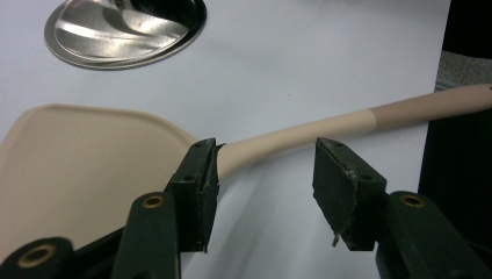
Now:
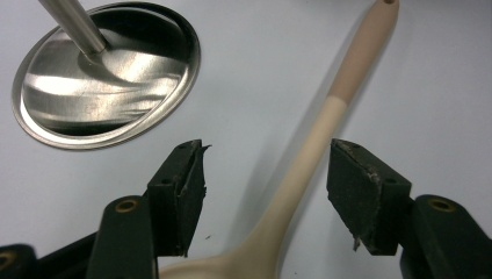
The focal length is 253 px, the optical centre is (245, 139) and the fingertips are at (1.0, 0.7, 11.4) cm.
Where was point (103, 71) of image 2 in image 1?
[122, 23]
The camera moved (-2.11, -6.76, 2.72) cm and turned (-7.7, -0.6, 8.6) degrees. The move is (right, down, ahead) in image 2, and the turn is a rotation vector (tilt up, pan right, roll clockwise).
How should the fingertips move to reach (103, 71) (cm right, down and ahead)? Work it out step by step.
Same point in image 1: (122, 23)
Lens distortion: small
Corrected for the turn = (122, 23) rotated by (7.7, 0.6, -8.6) degrees = (97, 1)
Parallax in y = 1 − 71 = -70 px
Pixels from centre = 1 − 139 = -138 px
Depth = (focal length × move down − pixels from centre × move ahead) ÷ parallax = (253 × (-6.76) − (-138) × 2.72) ÷ (-70) = (-1710.28 − (-375.36)) ÷ (-70) = -1334.92 ÷ (-70) = 19.1 cm
Right of the camera = (x − centre x) × depth ÷ focal length = (103 − 245) × 19.1 ÷ 253 = -10.7 cm
Down from the camera = (y − centre y) × depth ÷ focal length = (71 − 139) × 19.1 ÷ 253 = -5.1 cm
From the fingertips = (right, down, depth) − fingertips = (-10.7, -5.1, 19.1) − (1.0, 0.7, 11.4) = (-11.7, -5.8, 7.7) cm
If I closed now, would that point be between the fingertips? no
